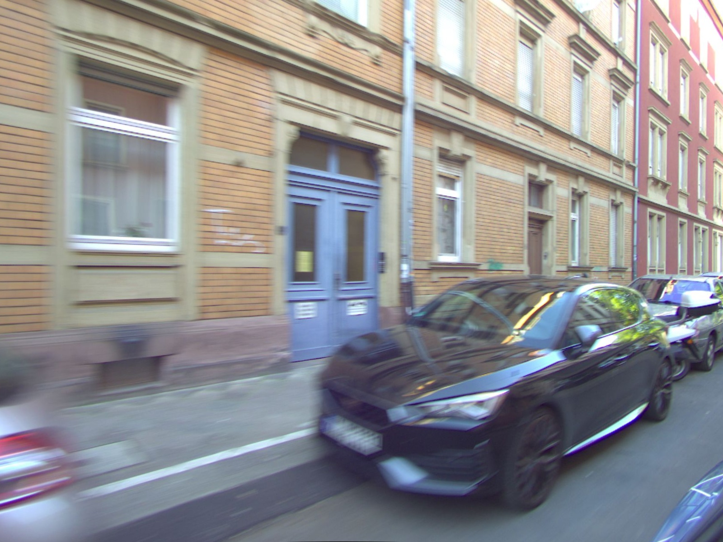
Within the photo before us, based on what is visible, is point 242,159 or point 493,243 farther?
point 493,243

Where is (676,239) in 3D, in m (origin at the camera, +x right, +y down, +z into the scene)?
(13.25, -1.28, 19.42)

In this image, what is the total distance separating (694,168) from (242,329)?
2396cm

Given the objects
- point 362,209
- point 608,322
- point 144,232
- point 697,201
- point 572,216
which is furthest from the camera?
point 697,201

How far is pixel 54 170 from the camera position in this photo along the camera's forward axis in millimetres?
4330

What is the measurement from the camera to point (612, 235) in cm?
1451

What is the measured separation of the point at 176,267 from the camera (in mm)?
5215

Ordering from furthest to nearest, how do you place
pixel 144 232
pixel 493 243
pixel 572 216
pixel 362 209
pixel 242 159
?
pixel 572 216, pixel 493 243, pixel 362 209, pixel 242 159, pixel 144 232

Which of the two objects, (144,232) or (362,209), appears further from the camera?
(362,209)

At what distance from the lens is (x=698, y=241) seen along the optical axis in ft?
75.6

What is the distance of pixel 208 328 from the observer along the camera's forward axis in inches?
211

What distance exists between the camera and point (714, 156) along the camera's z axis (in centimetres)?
2423

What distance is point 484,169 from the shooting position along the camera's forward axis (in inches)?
376

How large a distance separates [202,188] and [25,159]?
1762 millimetres

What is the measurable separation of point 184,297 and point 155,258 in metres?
0.56

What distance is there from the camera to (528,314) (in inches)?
220

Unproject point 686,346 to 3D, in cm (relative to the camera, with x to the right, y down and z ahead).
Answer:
(436, 98, 622)

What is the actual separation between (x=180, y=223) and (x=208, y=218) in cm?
33

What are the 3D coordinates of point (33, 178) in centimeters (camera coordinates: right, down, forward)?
(-320, -87, 425)

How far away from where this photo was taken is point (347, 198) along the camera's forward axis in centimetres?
730

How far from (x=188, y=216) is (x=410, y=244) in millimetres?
3821

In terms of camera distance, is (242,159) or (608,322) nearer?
(608,322)

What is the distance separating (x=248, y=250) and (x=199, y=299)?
90 centimetres
